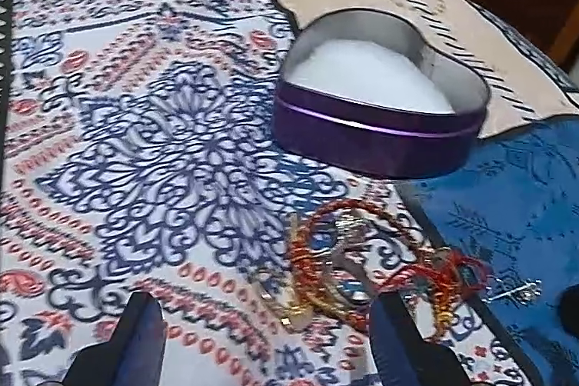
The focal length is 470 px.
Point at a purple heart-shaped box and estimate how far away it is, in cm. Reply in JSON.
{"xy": [377, 141], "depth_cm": 19.1}
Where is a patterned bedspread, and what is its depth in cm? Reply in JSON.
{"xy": [10, 99], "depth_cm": 19.9}
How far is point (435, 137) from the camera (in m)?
0.187
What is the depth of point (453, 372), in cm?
8.3
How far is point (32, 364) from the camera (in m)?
0.107
